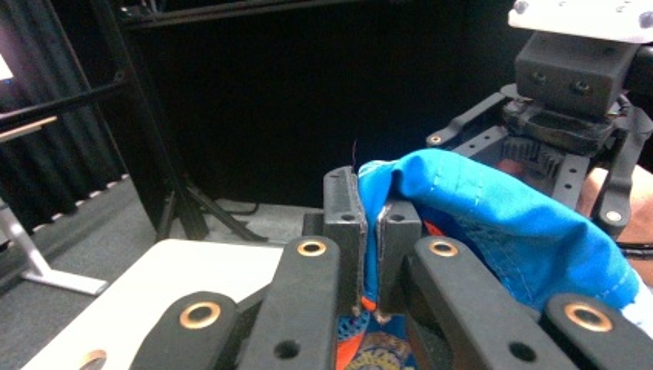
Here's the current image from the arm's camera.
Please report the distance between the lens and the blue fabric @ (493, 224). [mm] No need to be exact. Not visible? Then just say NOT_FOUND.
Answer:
Maybe 86 mm.
